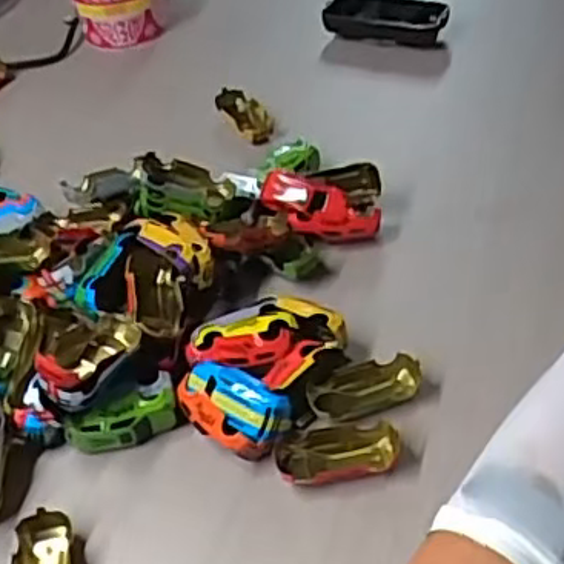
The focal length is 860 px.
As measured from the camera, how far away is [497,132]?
799mm

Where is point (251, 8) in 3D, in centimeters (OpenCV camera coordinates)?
(-2.9, -25.7, 81.9)

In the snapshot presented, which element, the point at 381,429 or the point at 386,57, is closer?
the point at 381,429

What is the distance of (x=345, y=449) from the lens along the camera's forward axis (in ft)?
1.496

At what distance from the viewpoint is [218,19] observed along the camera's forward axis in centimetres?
84.9

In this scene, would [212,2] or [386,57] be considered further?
[212,2]

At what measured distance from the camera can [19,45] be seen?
0.857 meters

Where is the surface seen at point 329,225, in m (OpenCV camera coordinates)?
(0.031, -0.037, 0.557)

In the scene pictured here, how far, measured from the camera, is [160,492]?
451mm

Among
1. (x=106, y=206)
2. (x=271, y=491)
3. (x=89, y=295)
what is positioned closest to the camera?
(x=271, y=491)

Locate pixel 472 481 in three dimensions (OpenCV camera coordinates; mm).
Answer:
(77, 81, 343)

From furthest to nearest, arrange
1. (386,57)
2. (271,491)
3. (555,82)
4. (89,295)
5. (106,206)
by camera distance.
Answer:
(555,82)
(386,57)
(106,206)
(89,295)
(271,491)

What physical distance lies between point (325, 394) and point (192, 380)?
7.5cm

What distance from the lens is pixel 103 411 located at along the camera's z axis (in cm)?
46.8

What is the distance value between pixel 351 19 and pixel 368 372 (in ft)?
1.137

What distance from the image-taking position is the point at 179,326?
1.652 feet

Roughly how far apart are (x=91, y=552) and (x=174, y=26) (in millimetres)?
497

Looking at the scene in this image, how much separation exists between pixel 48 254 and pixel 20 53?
14.83 inches

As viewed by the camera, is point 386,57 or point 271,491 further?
point 386,57

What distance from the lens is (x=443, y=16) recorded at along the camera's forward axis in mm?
694

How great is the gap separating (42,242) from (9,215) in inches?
2.13

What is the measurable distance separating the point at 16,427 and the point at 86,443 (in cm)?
4.5

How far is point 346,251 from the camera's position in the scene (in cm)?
56.7
